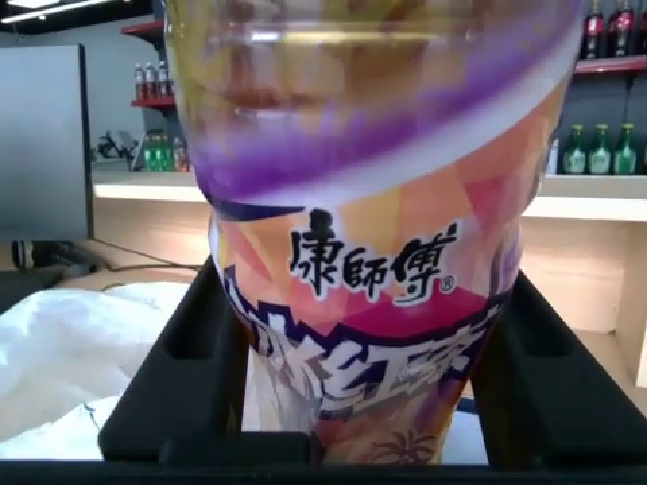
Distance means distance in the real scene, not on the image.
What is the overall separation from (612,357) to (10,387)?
22.62 inches

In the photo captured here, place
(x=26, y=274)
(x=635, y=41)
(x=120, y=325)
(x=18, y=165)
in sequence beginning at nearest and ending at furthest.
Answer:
1. (x=120, y=325)
2. (x=18, y=165)
3. (x=26, y=274)
4. (x=635, y=41)

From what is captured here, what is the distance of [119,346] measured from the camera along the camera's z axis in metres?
0.414

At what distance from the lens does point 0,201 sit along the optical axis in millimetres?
670

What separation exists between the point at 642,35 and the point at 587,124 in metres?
0.400

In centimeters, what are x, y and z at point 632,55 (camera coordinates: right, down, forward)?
(105.8, -63.9, 149.3)

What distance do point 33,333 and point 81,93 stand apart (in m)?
0.409

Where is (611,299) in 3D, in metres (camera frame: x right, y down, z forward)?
(0.335, 0.067, 0.511)

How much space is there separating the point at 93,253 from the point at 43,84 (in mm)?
329

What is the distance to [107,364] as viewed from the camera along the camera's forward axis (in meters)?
0.403

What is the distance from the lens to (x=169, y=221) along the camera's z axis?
768 millimetres

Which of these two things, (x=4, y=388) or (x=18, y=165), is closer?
(x=4, y=388)

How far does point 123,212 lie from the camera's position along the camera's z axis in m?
0.803

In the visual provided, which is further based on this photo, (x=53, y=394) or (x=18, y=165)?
(x=18, y=165)

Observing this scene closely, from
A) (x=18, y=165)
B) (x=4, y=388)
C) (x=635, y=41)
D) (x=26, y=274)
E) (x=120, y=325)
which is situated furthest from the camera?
(x=635, y=41)

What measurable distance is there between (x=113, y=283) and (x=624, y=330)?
74.4 cm

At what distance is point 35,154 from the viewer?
65.3 cm

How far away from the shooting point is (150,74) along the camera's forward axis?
197.6cm

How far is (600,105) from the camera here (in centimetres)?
173.7

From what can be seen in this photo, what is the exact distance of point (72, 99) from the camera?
636mm

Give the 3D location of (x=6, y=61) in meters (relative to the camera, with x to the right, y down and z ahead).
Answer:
(-0.475, -0.271, 0.646)

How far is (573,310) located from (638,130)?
1.603m
